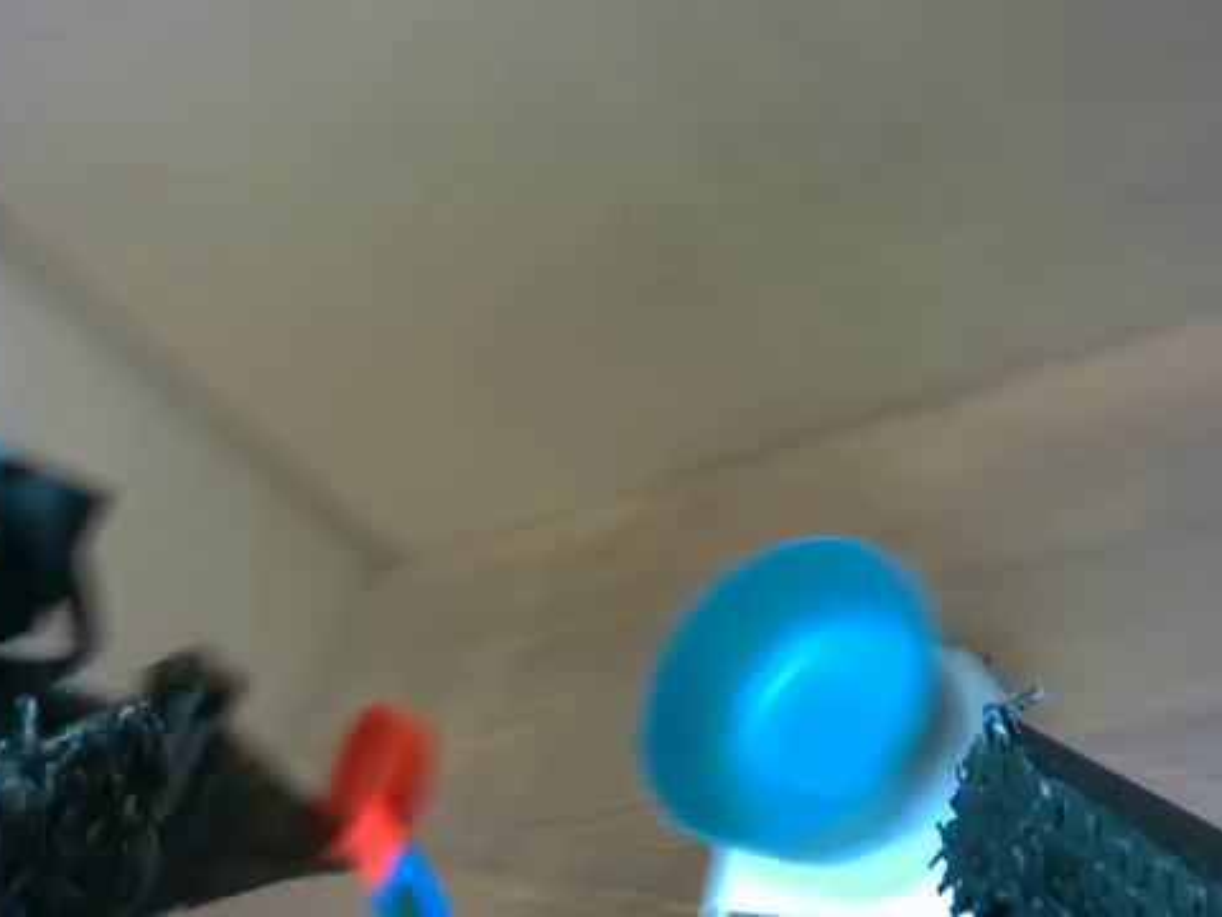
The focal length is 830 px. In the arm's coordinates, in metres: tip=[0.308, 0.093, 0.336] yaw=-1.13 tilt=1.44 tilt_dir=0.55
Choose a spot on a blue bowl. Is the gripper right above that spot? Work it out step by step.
Blue bowl: at (793, 691)
Going straight down, the gripper lands: below the image
Gap right in the image: about -0.098 m
Gap up in the image: about 0.261 m
Image right, in the arm's axes = (cos(yaw), sin(yaw)) = (cos(-1.13), sin(-1.13)) = (0.427, -0.904)
Image up, in the arm's axes = (-sin(yaw), cos(yaw)) = (0.904, 0.427)
Move = gap right * image right + gap up * image up = -0.098 * (0.427, -0.904) + 0.261 * (0.904, 0.427) = (0.194, 0.200) m
Target = tip + move = (0.308, 0.093) + (0.194, 0.200) = (0.502, 0.293) m
Distance to move = sqrt(0.194^2 + 0.200^2) = 0.279 m
Lined up (within 0.02 m)? 0.279 >= 0.02, so no
